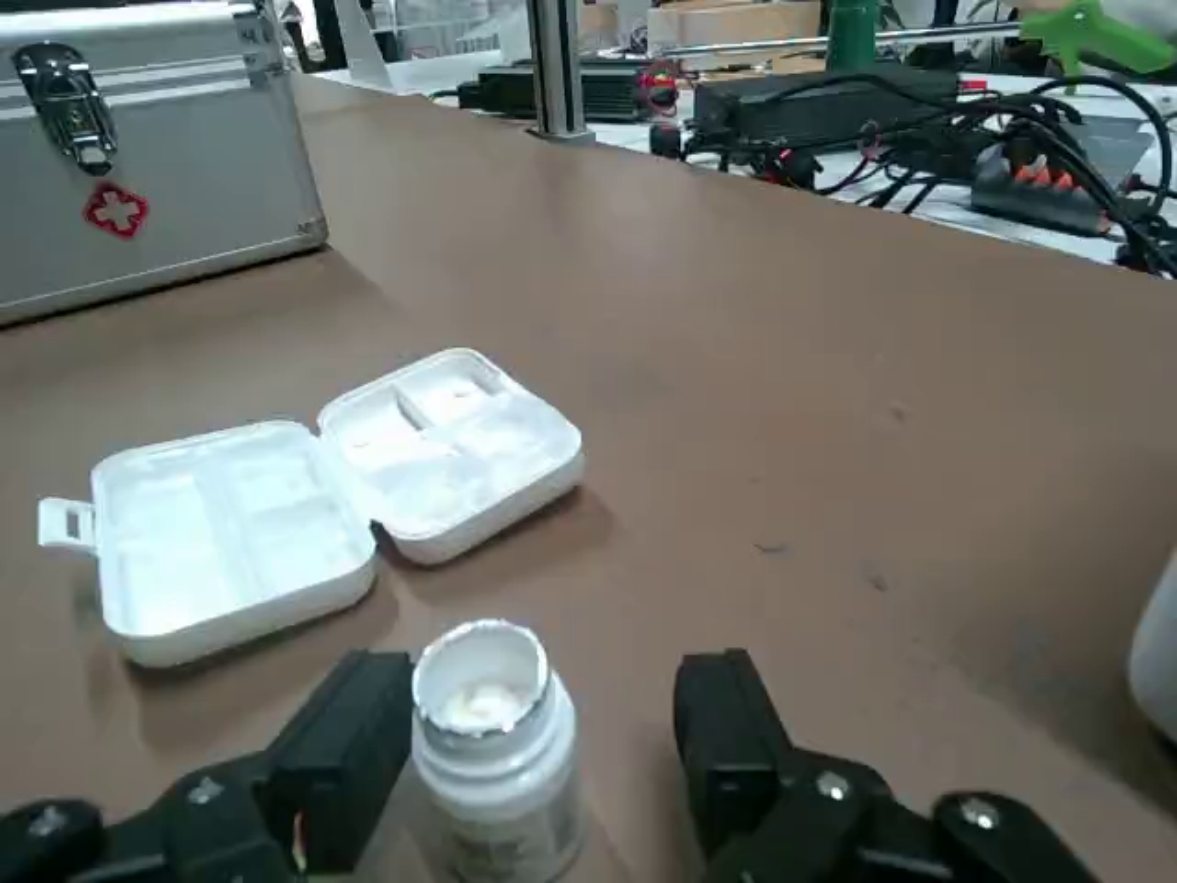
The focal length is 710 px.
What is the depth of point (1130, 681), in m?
0.185
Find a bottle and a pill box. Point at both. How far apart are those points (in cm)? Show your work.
Bottle: pixel (480, 738), depth ≈ 12.8 cm
Pill box: pixel (313, 486), depth ≈ 25.6 cm
Difference across the image ≈ 8.9 cm
Depth difference = 25.6 - 12.8 = 12.8 cm
Distance = √(difference across the image² + depth difference²) = √(8.9² + 12.8²) = 15.6 cm
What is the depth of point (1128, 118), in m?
0.502
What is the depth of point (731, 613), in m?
0.214
